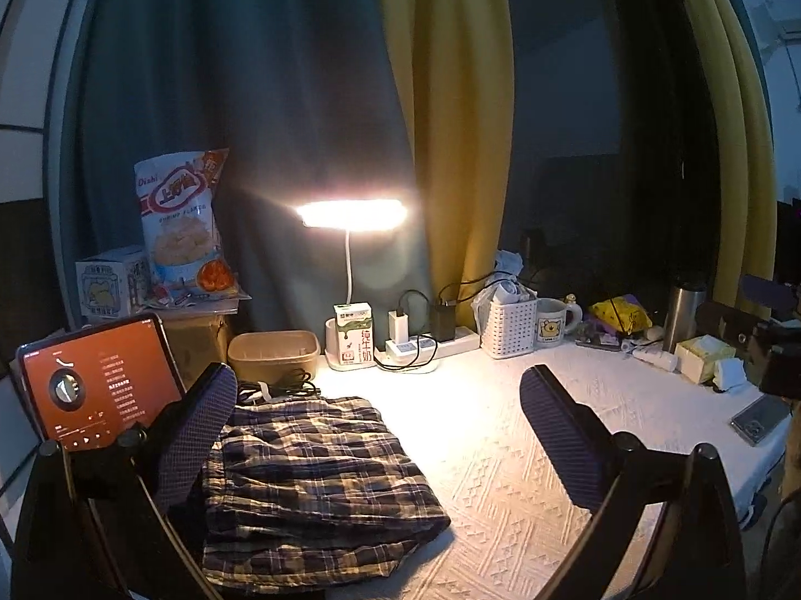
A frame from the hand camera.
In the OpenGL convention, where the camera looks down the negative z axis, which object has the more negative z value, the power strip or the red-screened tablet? the power strip
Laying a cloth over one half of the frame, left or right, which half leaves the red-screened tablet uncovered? right
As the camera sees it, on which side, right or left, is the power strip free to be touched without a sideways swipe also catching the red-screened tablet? right
